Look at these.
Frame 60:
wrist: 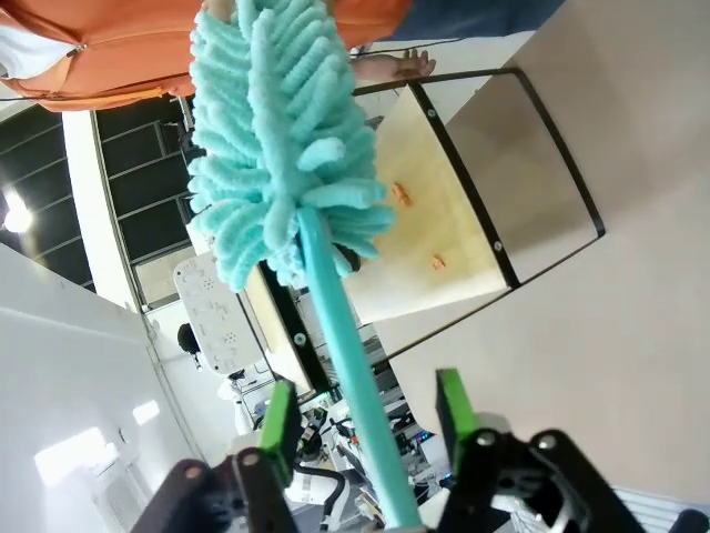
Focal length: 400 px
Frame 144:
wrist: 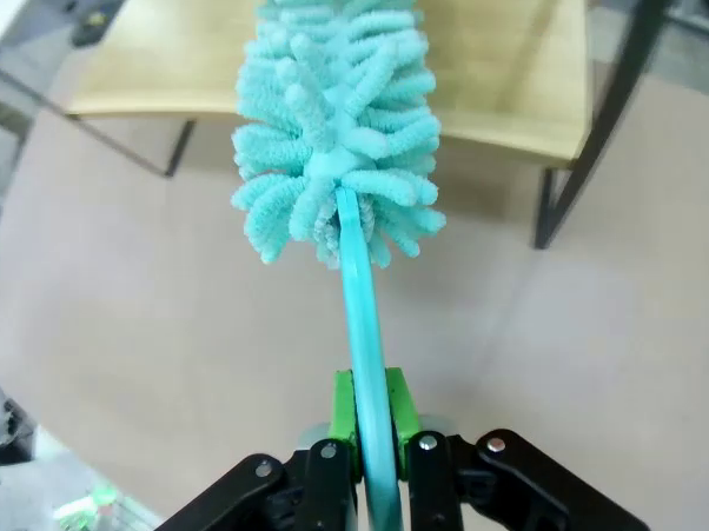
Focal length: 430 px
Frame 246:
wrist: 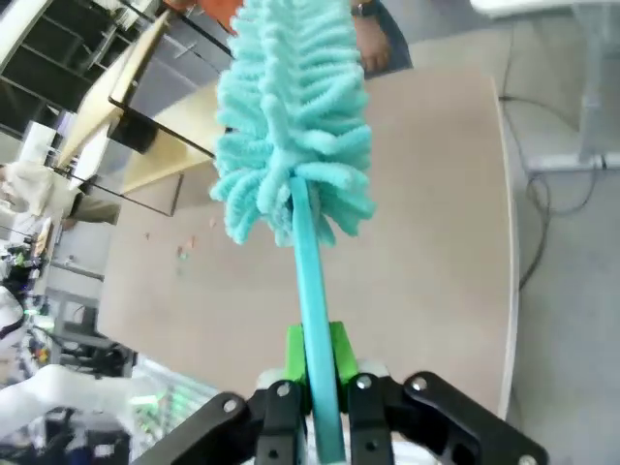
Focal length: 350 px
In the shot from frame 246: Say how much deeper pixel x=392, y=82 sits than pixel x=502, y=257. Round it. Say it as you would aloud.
eighteen centimetres

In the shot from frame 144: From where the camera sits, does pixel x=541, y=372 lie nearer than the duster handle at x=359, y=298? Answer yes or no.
no

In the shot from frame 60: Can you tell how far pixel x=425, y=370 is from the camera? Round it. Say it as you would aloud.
ninety-one centimetres

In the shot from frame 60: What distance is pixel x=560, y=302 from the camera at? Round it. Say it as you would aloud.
forty-six centimetres

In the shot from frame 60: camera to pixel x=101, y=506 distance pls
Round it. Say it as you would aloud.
one hundred ninety-two centimetres

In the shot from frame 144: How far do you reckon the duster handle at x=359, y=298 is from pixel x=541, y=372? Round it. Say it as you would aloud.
twenty-four centimetres

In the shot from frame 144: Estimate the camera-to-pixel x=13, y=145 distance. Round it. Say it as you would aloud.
one hundred ninety centimetres

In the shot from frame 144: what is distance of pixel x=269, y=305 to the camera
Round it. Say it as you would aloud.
thirty-nine centimetres

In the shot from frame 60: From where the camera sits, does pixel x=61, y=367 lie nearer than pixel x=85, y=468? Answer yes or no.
no

